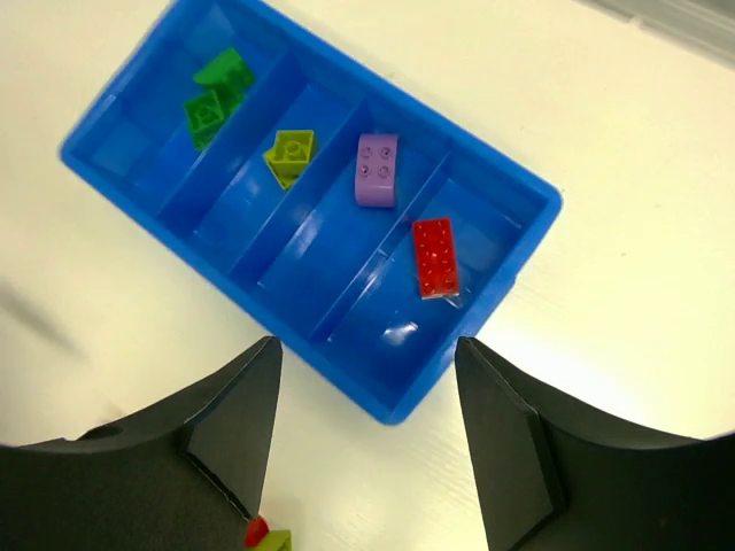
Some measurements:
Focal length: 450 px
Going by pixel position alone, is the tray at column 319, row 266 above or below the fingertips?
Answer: above
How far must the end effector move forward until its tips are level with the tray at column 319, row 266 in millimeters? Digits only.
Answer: 193
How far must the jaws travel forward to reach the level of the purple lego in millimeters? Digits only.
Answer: 240
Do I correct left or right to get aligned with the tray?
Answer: left
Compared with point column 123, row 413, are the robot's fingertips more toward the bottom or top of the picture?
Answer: top
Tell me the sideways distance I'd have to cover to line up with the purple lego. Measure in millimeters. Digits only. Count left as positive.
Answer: -8
